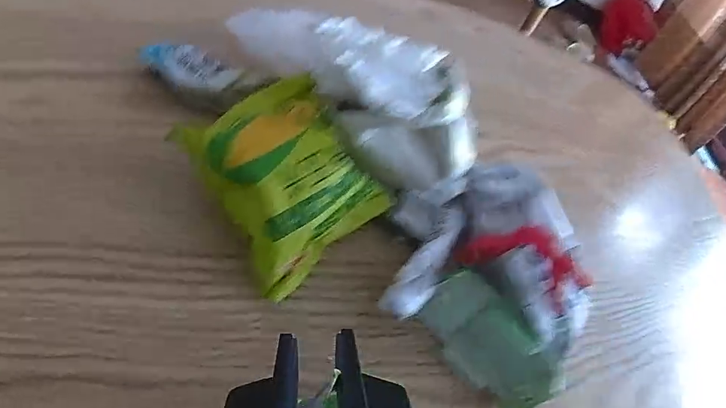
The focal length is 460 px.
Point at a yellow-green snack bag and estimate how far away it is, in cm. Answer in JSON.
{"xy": [280, 173], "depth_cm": 18.4}
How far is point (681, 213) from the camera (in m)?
0.378
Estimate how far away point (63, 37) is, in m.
0.249
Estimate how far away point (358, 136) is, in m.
0.193
